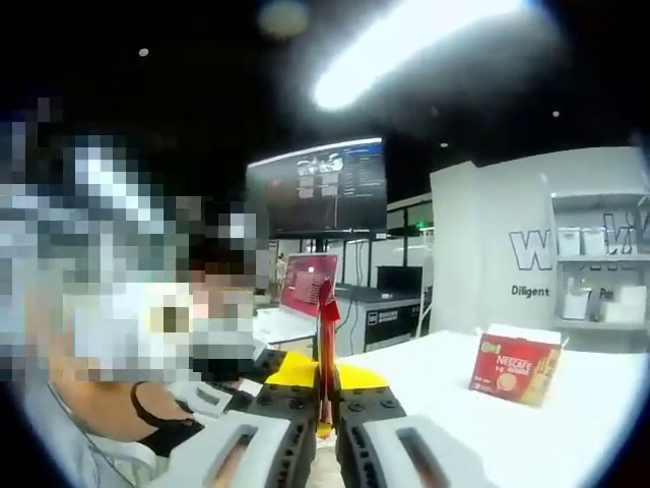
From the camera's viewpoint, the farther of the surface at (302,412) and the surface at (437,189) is the surface at (437,189).
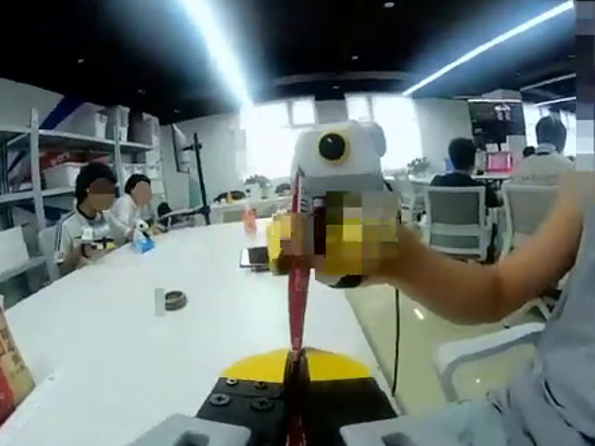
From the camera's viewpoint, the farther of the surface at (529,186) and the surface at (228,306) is the surface at (529,186).
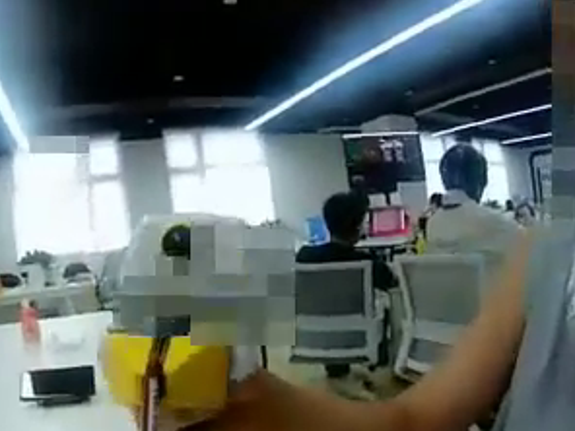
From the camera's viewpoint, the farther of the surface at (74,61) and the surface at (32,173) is the surface at (32,173).
